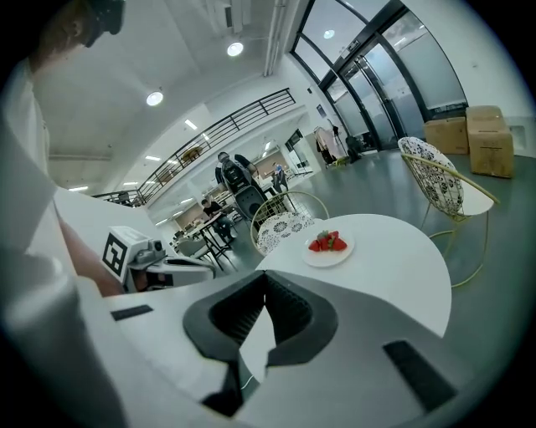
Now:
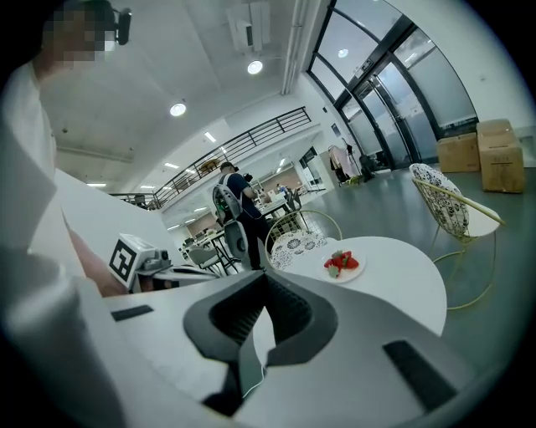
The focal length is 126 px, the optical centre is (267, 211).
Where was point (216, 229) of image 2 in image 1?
[203, 219]
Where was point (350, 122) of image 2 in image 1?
[336, 103]
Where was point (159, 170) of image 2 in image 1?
[140, 164]
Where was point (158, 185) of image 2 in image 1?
[141, 181]
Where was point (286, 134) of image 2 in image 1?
[269, 116]
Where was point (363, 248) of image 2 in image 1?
[352, 227]
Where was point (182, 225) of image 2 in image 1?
[170, 218]
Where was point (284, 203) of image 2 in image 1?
[270, 187]
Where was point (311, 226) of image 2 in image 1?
[297, 207]
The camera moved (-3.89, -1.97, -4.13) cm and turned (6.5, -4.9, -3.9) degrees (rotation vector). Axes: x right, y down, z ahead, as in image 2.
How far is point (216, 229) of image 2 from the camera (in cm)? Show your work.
Same point in image 1: (203, 219)
Lens distortion: small
With the camera's turn undone = (203, 219) rotated by (-6.5, 4.9, 3.9) degrees = (215, 229)
Disparity in x = 215 - 216 = -1 px, too small to triangulate
Depth ~ 285.9 cm
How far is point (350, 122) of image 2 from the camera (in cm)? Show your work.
Same point in image 1: (336, 103)
Lens distortion: too large to triangulate
Depth ~ 320.9 cm
